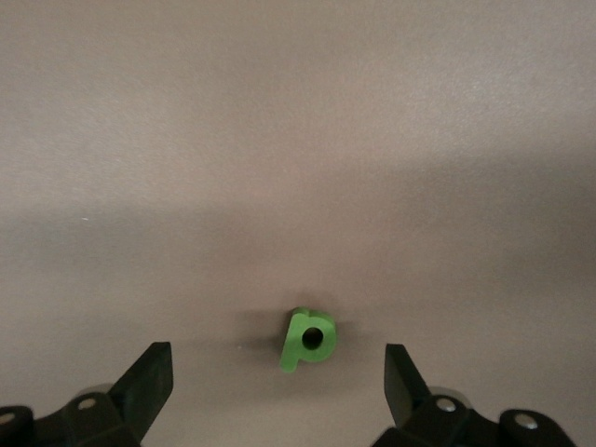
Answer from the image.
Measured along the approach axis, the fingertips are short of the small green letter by 0.017 meters.
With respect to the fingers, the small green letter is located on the right.
